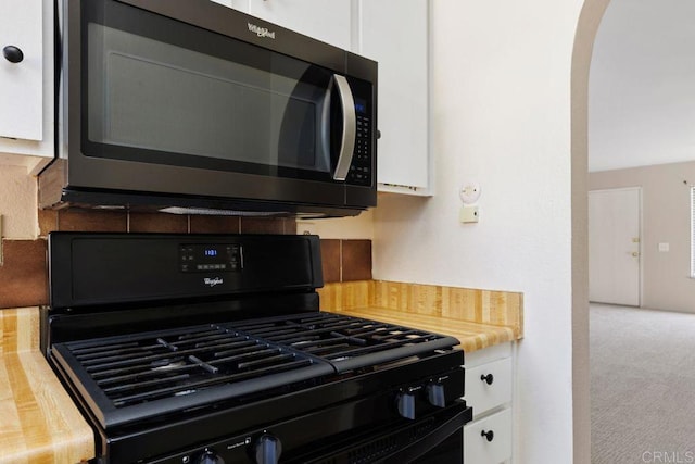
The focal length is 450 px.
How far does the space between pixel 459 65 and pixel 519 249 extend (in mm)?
723

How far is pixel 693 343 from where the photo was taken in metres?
4.69

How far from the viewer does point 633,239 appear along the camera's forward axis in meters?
7.25

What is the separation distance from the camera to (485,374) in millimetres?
1374

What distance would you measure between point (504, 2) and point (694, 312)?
23.5ft

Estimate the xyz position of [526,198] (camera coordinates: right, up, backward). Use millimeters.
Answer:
(595, 112, -1493)

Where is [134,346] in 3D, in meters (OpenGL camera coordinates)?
(-0.49, -0.26, -1.02)

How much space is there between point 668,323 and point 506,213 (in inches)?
226

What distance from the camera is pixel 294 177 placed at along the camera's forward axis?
1133 mm

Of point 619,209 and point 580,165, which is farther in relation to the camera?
point 619,209

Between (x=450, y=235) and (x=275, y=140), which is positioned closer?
(x=275, y=140)

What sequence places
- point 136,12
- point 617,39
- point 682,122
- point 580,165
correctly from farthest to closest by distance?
1. point 682,122
2. point 617,39
3. point 580,165
4. point 136,12

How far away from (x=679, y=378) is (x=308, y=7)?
405cm

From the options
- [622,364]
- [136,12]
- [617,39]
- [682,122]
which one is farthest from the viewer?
[682,122]

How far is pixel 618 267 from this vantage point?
7.42 meters

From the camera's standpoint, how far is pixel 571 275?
1.38 m

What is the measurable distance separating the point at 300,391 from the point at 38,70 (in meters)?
0.81

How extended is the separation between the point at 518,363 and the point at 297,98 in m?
1.11

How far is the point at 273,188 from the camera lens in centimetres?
110

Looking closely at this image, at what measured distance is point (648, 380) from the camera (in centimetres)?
355

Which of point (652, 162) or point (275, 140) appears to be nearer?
point (275, 140)

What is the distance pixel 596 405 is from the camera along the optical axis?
9.97 feet

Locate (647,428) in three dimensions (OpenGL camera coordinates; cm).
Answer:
(181, -119, -270)
